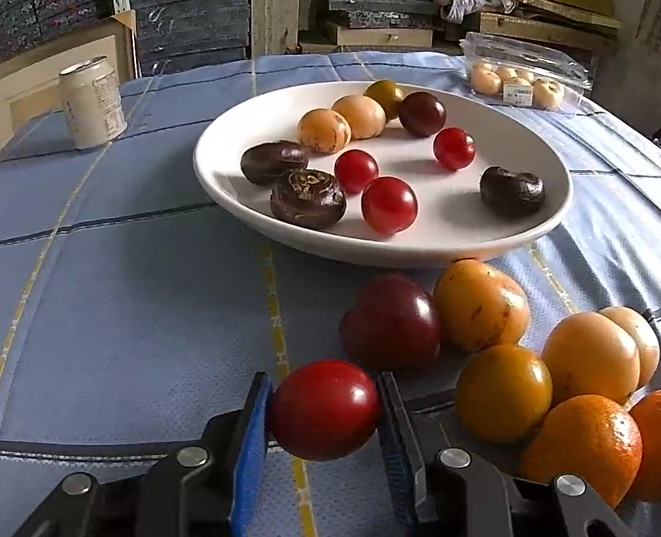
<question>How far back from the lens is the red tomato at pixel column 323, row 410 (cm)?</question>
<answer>Along the camera's viewing axis, the red tomato at pixel column 323, row 410 is 10.0 centimeters out.</answer>
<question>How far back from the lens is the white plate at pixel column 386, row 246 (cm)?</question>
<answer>Along the camera's viewing axis, the white plate at pixel column 386, row 246 is 16.1 centimeters out.</answer>
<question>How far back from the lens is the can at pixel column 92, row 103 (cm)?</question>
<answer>Along the camera's viewing axis, the can at pixel column 92, row 103 is 30.5 centimeters out.</answer>
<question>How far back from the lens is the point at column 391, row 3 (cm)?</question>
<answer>Along the camera's viewing axis, the point at column 391, row 3 is 110.2 centimeters out.</answer>
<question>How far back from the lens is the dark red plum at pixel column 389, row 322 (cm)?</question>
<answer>Along the camera's viewing axis, the dark red plum at pixel column 389, row 322 is 14.0 centimeters out.</answer>
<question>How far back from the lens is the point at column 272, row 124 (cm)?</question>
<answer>Along the camera's viewing axis, the point at column 272, row 124 is 30.6 centimeters out.</answer>
